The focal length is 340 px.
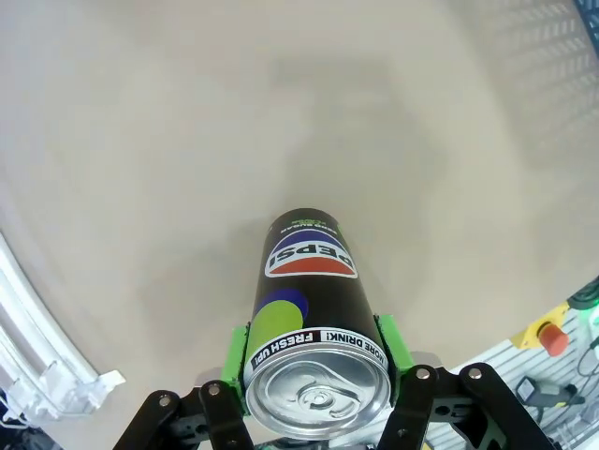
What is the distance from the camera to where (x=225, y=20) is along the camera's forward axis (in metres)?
0.20

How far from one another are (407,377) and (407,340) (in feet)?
0.68

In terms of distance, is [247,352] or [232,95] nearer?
[247,352]

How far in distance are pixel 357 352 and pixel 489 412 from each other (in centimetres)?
4.6

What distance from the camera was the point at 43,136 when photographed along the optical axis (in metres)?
0.23

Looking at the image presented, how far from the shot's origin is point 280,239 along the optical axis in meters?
0.18

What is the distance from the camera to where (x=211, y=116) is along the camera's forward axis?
22.7cm

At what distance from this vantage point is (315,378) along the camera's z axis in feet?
0.34

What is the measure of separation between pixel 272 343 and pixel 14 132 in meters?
0.31

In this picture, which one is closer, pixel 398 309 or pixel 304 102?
pixel 304 102

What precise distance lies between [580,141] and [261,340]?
12.41 inches

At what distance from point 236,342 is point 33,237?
272 mm

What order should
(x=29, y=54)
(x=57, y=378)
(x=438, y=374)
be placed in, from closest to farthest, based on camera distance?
(x=438, y=374) → (x=29, y=54) → (x=57, y=378)

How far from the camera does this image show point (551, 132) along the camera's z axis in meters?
0.23

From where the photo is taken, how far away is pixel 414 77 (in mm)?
217

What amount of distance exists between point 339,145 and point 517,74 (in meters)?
0.16

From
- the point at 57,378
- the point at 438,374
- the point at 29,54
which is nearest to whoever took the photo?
the point at 438,374

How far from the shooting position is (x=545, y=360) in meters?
0.47

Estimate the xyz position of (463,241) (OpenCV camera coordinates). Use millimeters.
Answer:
(135, 9, 258)

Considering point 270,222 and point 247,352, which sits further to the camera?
point 270,222

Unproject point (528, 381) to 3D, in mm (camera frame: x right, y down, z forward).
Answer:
(407, 269, 467)

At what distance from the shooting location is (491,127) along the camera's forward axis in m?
0.23

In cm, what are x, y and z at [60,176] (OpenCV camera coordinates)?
(-20.7, -4.6, 24.1)
